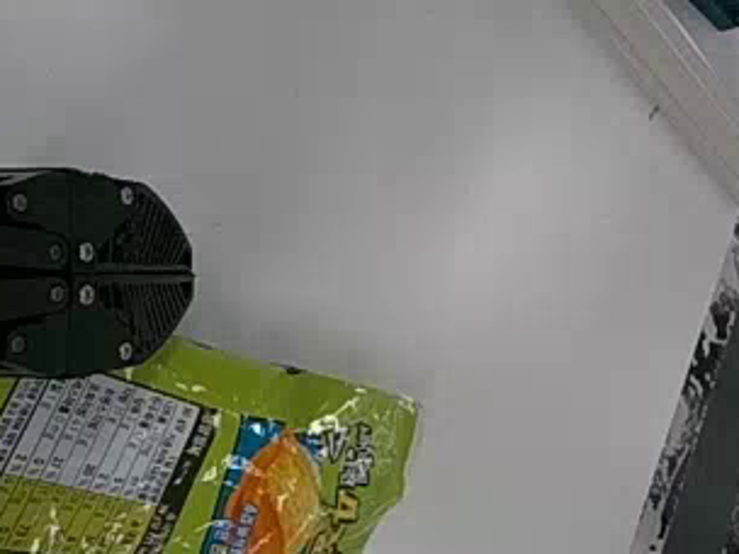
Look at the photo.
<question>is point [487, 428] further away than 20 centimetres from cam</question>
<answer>yes</answer>
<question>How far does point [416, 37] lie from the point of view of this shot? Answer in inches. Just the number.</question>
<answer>11.9</answer>
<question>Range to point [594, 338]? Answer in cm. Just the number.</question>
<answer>37.6</answer>
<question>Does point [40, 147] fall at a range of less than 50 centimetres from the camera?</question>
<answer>yes</answer>
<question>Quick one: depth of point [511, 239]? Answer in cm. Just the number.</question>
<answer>33.7</answer>
